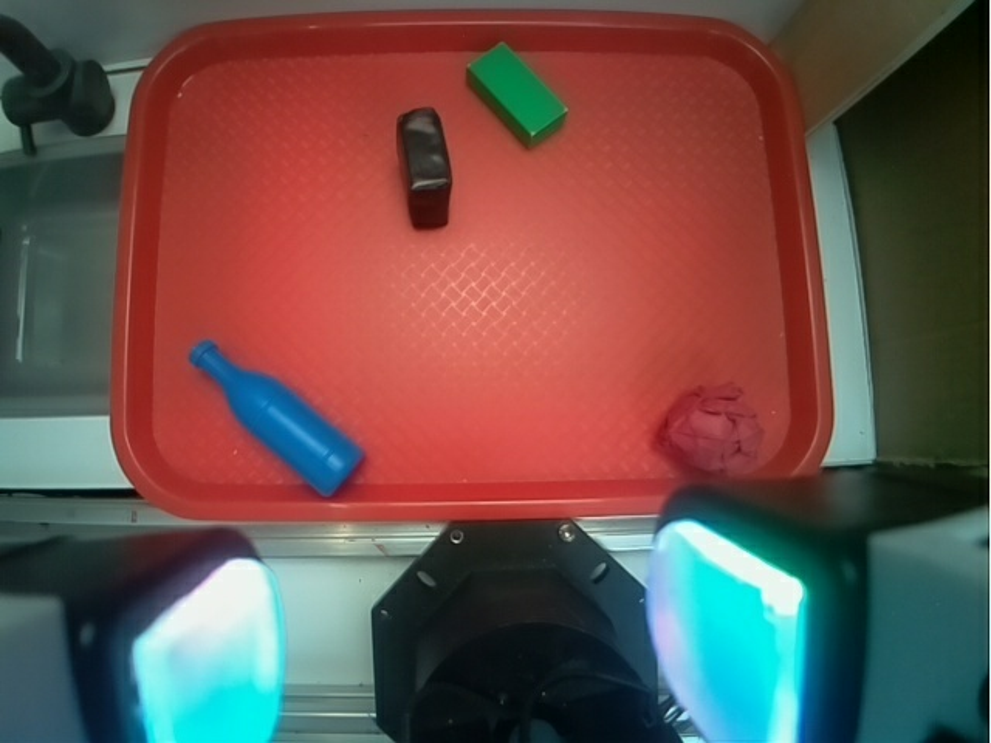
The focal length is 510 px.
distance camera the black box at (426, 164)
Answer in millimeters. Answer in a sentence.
The camera sees the black box at (426, 164) at a depth of 257 mm.

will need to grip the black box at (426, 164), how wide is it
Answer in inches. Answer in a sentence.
The estimated width of the black box at (426, 164) is 0.9 in.

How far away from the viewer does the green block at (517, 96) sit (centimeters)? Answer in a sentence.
Relative to the camera, the green block at (517, 96) sits at a depth of 29.5 cm.

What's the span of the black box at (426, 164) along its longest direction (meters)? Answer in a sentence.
Measured along its longest side, the black box at (426, 164) is about 0.062 m.

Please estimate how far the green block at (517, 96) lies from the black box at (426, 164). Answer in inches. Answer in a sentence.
The estimated distance from the black box at (426, 164) to the green block at (517, 96) is 3.4 in.

